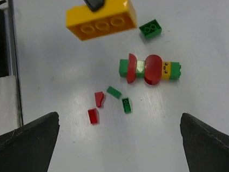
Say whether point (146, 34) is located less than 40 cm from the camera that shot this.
No
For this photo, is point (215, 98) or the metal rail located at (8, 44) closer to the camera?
I'd say point (215, 98).
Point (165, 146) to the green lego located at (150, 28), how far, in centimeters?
It's about 28.0 cm.
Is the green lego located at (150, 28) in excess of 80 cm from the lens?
No
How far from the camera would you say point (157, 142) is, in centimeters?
45.2 cm.
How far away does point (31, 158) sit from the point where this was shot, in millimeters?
Somewhere near 110 mm.
